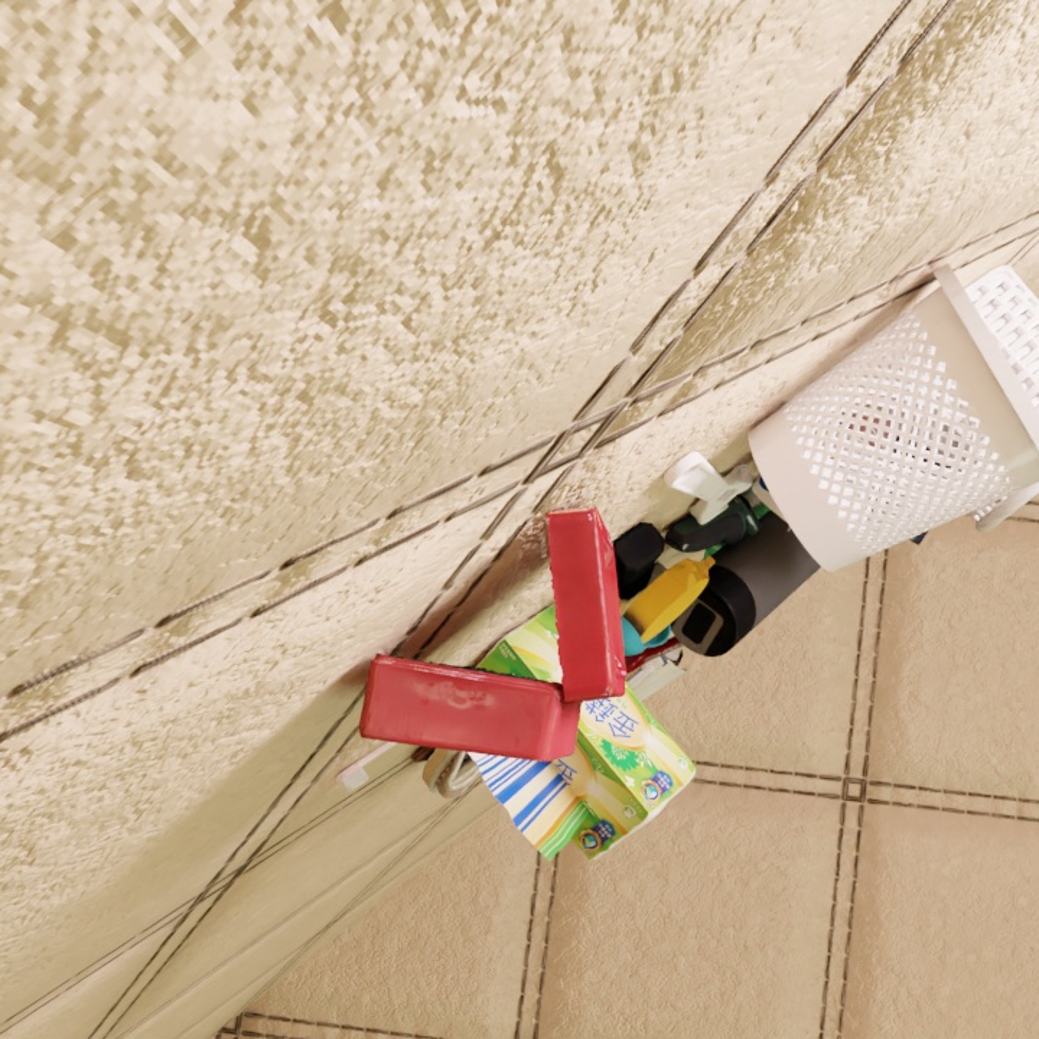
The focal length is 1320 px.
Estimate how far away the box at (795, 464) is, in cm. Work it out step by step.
Opposite edges: (777, 412), (819, 502)
Actual size across the line of sight ≈ 10.5 cm
Size in pixels = √((819 - 777)² + (502 - 412)²) = 99 px
Distance from the camera = focal length · actual size / size in pixels = 1320 · 10.5 / 99 = 140.0 cm
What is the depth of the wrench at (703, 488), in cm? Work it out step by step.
Opposite edges: (688, 513), (749, 464)
Actual size across the line of sight ≈ 6.5 cm
Size in pixels = √((749 - 688)² + (513 - 464)²) = 78 px
Distance from the camera = focal length · actual size / size in pixels = 1320 · 6.5 / 78 = 110.0 cm
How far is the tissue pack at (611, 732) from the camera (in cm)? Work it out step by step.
Opposite edges: (489, 650), (637, 829)
Actual size across the line of sight ≈ 19.2 cm
Size in pixels = √((637 - 489)² + (829 - 650)²) = 232 px
Distance from the camera = focal length · actual size / size in pixels = 1320 · 19.2 / 232 = 109.2 cm
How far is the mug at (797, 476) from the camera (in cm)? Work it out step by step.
Opposite edges: (771, 415), (831, 517)
Actual size across the line of sight ≈ 10.7 cm
Size in pixels = √((831 - 771)² + (517 - 415)²) = 118 px
Distance from the camera = focal length · actual size / size in pixels = 1320 · 10.7 / 118 = 119.7 cm
